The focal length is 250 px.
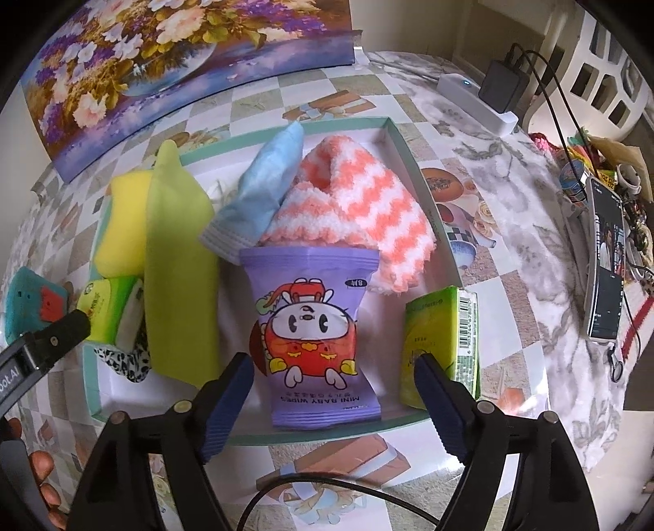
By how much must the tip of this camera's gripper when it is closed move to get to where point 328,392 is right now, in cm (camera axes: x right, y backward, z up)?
(-0.3, 1.8, -1.3)

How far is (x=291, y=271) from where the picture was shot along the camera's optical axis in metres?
0.11

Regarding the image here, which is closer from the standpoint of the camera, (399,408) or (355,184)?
(355,184)

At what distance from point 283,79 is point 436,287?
13.25 inches

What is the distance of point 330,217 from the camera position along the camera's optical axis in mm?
111

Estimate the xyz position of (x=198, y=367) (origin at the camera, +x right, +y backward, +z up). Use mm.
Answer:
(-75, -122, -45)

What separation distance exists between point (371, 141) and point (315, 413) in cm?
22.3

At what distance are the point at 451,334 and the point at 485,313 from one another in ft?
0.24

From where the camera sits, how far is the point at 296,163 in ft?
0.37

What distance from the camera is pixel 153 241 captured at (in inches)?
5.05

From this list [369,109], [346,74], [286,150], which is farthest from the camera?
[346,74]

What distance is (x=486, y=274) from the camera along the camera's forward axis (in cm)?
16.8

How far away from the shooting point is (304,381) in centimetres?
11.2

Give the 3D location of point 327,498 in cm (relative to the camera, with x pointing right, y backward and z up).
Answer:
(-0.3, -12.5, -14.2)

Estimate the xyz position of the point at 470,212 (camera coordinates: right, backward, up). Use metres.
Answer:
(0.119, -0.184, 0.064)

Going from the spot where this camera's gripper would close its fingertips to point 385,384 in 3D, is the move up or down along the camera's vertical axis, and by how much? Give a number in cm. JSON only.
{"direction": "down", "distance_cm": 2.4}

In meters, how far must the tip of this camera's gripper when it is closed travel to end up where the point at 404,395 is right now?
0.05

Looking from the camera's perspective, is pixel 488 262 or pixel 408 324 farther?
pixel 488 262

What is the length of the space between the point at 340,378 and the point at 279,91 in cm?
33.1

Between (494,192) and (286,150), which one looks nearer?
(286,150)

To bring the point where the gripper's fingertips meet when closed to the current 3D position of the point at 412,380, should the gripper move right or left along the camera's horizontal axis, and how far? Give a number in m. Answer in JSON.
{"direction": "right", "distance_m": 0.046}

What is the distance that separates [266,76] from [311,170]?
0.917 ft

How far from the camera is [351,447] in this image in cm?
13.7

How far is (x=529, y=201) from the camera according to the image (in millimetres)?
188

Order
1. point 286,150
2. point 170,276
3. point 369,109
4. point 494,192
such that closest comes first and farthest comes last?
point 286,150 < point 170,276 < point 494,192 < point 369,109

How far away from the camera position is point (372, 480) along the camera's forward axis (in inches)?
5.06

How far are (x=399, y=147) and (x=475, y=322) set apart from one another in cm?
15.1
